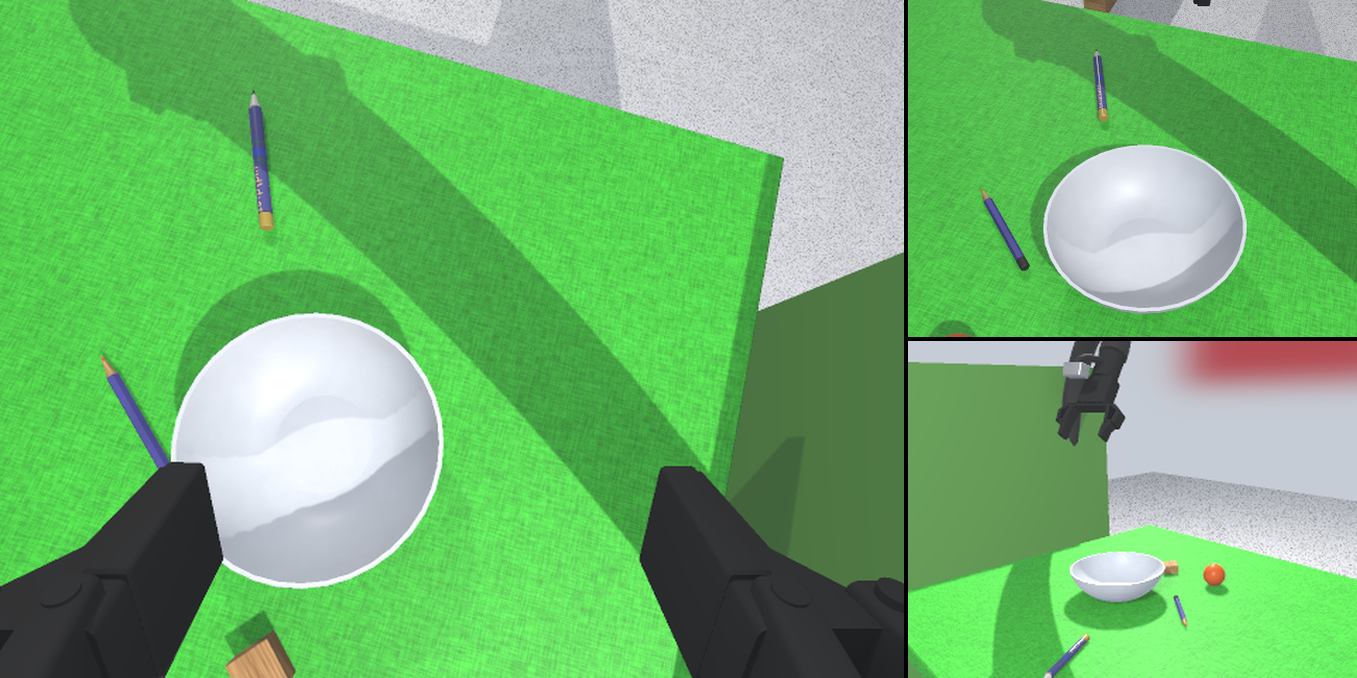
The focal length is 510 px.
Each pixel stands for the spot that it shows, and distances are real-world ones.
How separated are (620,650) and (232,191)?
468 millimetres

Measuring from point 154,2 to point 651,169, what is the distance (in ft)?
1.550

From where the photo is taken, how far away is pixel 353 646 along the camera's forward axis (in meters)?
0.358

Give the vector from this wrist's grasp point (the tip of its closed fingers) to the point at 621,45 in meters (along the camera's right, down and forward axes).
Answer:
(0.472, -0.841, 1.289)

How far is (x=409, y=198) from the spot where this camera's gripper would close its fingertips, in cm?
36.5

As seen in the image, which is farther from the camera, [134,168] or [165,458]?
[134,168]

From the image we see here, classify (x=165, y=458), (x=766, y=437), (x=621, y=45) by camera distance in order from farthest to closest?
1. (x=621, y=45)
2. (x=766, y=437)
3. (x=165, y=458)

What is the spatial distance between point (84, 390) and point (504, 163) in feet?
1.254

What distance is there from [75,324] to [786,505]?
760mm

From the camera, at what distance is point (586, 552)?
0.377 metres

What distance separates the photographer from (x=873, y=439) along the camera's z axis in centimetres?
51.8

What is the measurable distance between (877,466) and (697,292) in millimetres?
285

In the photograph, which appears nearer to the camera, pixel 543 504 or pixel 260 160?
pixel 543 504

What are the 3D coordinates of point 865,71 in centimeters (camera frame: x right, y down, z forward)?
(115.2, -74.6, 140.9)

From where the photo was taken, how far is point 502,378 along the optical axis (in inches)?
15.81

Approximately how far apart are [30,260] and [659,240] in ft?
1.694

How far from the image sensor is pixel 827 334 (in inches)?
24.71

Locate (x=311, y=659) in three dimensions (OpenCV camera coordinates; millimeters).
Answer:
(-99, 225, 355)

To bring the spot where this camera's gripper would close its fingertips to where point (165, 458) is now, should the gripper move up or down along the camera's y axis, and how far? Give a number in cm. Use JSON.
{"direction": "down", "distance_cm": 5.3}

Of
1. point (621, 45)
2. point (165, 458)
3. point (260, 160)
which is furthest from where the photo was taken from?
point (621, 45)

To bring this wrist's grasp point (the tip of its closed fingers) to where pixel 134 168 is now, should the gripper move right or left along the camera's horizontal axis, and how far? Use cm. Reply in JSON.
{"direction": "left", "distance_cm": 26.3}

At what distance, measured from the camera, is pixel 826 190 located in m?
1.326

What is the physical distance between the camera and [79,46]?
44.5 centimetres

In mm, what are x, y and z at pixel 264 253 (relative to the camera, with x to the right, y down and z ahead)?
(-153, -70, 414)

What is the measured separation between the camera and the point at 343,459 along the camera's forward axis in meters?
0.379

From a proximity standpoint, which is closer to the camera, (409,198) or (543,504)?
(543,504)

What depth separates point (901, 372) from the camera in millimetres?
508
